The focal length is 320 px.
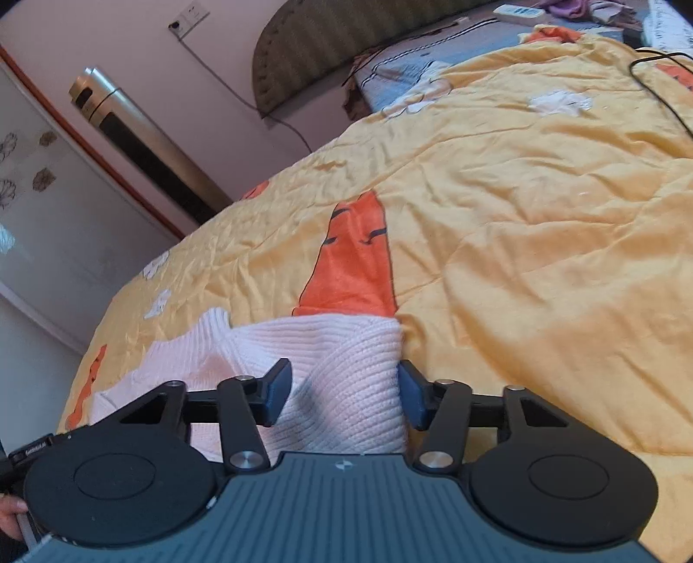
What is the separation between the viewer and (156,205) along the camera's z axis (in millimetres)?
1326

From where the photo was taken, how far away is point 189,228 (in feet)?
4.74

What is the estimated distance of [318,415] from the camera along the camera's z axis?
0.14m

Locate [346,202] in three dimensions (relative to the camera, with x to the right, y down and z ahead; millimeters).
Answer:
(5, -80, 287)

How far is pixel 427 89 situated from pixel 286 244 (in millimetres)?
287

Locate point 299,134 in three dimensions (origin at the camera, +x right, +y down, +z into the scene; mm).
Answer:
(-152, -581, 1103)

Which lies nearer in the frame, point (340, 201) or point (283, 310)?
point (283, 310)

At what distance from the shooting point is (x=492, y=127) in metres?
0.24

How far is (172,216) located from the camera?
1377 millimetres

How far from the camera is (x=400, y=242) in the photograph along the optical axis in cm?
21.2

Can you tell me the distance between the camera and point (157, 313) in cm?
41.1

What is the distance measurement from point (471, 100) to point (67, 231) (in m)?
1.33

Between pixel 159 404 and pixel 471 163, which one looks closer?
pixel 159 404

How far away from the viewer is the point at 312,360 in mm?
184

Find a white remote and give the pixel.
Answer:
(517, 11)

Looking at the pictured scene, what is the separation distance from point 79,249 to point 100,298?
0.21 meters

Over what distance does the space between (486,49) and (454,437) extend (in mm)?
652

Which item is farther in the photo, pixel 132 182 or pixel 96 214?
pixel 132 182
